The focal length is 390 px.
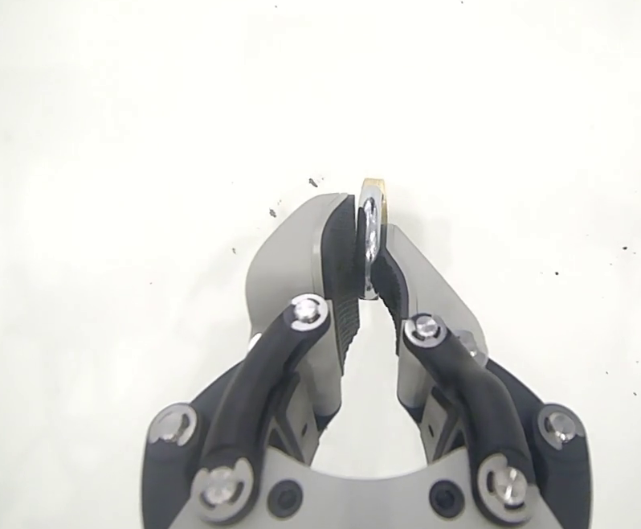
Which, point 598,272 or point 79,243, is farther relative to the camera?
point 79,243

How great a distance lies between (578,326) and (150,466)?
0.632ft

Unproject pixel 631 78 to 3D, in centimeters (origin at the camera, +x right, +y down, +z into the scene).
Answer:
(15.2, -9.1, 15.9)

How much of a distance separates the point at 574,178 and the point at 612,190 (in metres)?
0.021

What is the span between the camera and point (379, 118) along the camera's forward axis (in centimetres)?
17.4

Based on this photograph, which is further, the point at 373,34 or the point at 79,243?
the point at 79,243

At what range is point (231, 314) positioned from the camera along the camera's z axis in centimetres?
19.5

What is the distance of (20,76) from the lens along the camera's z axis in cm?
18.7

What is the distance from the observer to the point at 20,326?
20.5 centimetres

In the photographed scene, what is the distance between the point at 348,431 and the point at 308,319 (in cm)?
13.1

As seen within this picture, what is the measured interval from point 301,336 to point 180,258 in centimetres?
12.6

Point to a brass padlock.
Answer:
(377, 192)

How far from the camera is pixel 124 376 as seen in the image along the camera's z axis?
20.4 cm

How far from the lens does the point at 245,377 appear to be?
0.256 ft

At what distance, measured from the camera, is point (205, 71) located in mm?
179

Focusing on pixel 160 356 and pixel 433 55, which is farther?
pixel 160 356

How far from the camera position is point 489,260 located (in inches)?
7.04

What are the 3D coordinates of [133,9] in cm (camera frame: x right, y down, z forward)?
(-8.8, -11.9, 17.7)
